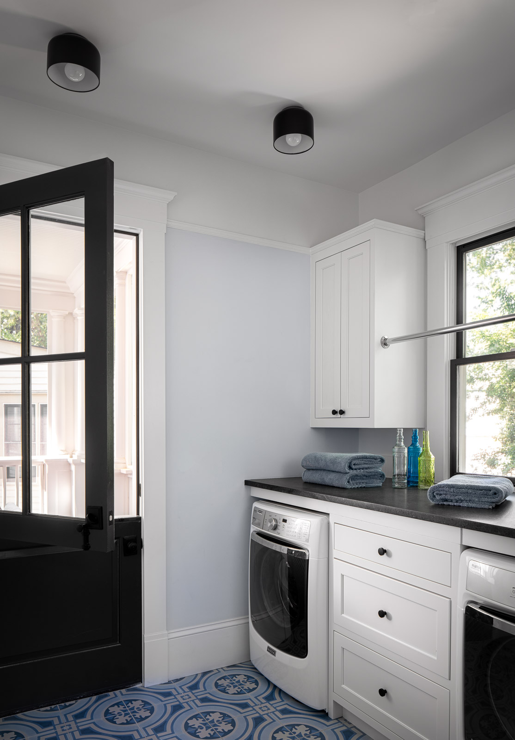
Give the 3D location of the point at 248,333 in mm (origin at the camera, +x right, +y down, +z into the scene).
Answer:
(-50, -200, 2955)

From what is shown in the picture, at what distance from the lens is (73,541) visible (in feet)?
5.85

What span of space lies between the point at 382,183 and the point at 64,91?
183cm

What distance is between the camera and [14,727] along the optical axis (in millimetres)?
2146

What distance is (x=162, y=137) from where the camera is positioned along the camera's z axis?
9.00 ft

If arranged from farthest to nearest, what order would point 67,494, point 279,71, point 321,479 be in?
point 321,479 → point 279,71 → point 67,494

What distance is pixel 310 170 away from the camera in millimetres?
3109

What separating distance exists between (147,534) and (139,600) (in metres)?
0.32

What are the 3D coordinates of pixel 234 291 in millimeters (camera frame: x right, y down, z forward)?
(-125, -429, 2926)

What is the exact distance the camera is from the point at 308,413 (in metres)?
3.14

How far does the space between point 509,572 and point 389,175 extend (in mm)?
2380

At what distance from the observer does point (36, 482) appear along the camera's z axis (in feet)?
6.18

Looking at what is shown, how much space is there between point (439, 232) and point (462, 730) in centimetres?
217

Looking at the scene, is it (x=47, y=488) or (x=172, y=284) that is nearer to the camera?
(x=47, y=488)

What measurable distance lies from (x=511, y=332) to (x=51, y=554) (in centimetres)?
232

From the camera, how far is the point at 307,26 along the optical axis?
6.37 ft

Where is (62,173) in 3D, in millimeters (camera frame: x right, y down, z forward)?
(-674, -678, 1856)

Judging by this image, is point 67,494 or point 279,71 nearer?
point 67,494

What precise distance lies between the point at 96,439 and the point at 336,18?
66.3 inches

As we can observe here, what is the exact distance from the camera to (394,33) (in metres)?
1.97

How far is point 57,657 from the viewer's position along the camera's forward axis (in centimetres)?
236

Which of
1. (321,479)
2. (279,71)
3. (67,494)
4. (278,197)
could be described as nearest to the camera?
(67,494)

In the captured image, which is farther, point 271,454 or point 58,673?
point 271,454
